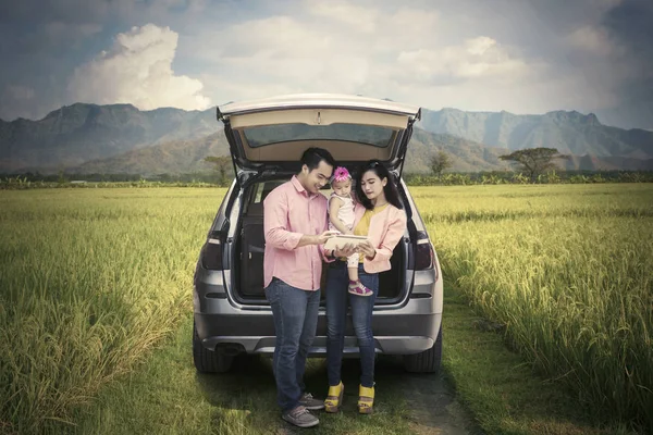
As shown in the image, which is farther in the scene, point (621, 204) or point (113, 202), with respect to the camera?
point (113, 202)

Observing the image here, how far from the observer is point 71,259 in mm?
8453

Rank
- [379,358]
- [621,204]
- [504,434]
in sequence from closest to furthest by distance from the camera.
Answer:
1. [504,434]
2. [379,358]
3. [621,204]

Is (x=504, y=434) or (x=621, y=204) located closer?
(x=504, y=434)

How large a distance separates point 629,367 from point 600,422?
2.27 feet

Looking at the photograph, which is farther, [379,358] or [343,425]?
[379,358]

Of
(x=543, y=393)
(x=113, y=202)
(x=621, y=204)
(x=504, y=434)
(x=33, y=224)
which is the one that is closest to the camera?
(x=504, y=434)

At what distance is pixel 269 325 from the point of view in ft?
14.9

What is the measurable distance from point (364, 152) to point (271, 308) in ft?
5.97

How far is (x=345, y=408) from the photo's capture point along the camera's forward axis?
4.55 m

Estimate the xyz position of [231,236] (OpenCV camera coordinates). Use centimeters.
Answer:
(-68, 14, 472)

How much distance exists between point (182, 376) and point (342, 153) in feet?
7.26

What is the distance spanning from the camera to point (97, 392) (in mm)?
4609

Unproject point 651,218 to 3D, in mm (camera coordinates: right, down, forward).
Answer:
(9061, 15, 18547)

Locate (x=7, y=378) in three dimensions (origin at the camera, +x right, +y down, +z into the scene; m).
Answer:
(-2.01, 1.02, 4.18)

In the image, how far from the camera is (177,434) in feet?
12.9

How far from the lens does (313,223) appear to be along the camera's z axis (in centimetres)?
412

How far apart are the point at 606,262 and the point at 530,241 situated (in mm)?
2158

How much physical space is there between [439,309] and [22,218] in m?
18.3

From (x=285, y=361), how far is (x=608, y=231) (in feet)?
31.7

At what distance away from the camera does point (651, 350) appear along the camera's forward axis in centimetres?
439

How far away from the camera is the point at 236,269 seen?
15.8ft

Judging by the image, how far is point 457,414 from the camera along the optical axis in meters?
4.39
